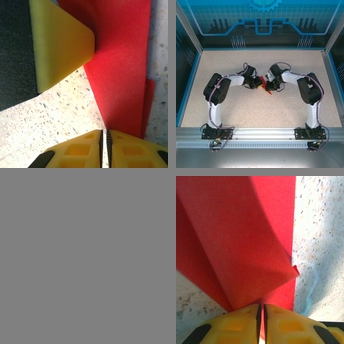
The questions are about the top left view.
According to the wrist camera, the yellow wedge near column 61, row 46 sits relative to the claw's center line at 0.062m up.
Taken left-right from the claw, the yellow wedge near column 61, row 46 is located 0.018m to the left.
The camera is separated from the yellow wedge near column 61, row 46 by 0.054m.
